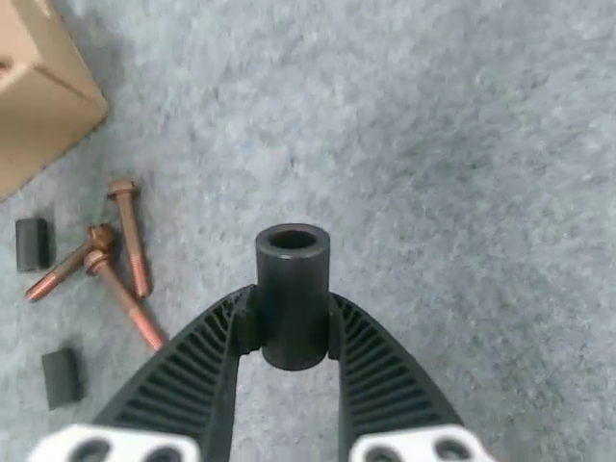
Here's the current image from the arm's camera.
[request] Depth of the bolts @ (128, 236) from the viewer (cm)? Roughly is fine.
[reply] Roughly 27 cm.
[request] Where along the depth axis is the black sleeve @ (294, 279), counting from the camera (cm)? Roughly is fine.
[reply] I'd say 11 cm.
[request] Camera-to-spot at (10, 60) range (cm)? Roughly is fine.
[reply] It's roughly 32 cm from the lens.
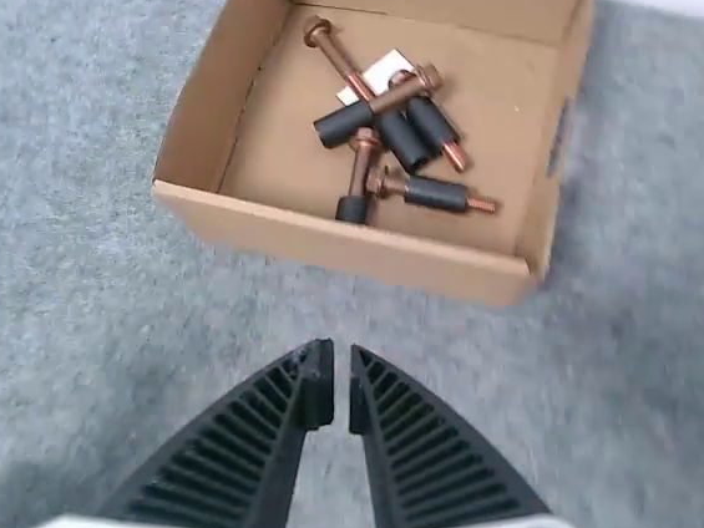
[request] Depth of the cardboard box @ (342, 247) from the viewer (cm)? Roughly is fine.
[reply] Roughly 28 cm.
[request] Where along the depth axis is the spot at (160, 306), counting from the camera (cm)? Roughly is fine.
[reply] I'd say 33 cm.
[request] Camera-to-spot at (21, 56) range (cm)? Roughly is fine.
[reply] It's roughly 40 cm from the lens.
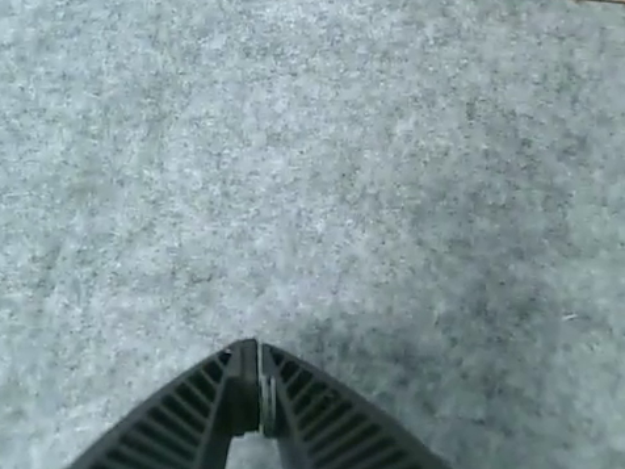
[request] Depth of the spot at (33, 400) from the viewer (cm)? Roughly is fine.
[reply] Roughly 15 cm.
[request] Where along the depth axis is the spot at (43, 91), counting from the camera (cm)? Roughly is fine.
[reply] I'd say 19 cm.
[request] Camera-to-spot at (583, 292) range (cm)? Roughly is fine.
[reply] It's roughly 17 cm from the lens.
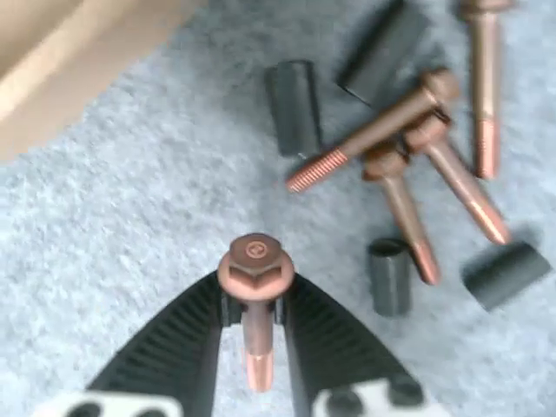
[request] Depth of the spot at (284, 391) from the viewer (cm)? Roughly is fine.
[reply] Roughly 22 cm.
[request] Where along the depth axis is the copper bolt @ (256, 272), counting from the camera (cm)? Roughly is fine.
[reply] I'd say 11 cm.
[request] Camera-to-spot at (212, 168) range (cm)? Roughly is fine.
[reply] It's roughly 17 cm from the lens.
